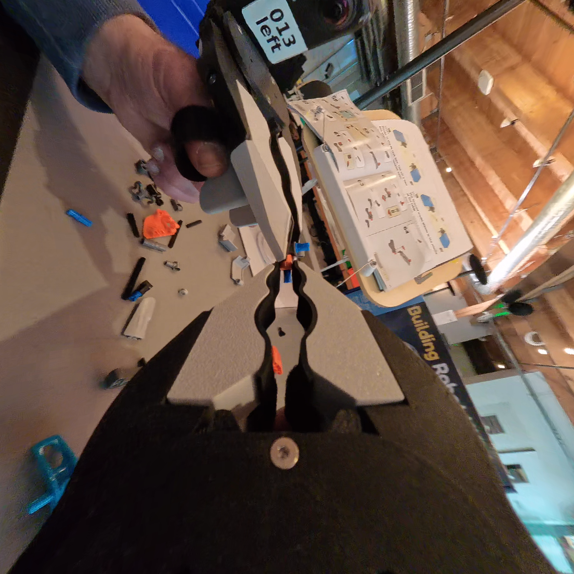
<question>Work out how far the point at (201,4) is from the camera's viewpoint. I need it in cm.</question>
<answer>Around 40.8cm.</answer>
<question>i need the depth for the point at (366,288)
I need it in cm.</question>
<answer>Roughly 37.2cm from the viewpoint.</answer>
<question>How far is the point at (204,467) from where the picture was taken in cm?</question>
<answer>I'd say 4.7cm.</answer>
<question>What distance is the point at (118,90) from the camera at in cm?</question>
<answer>The camera is 17.3cm from the point at (118,90).</answer>
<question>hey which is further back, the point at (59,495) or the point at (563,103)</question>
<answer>Farther: the point at (563,103)</answer>
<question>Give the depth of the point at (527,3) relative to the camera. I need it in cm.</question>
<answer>The camera is 278.3cm from the point at (527,3).</answer>
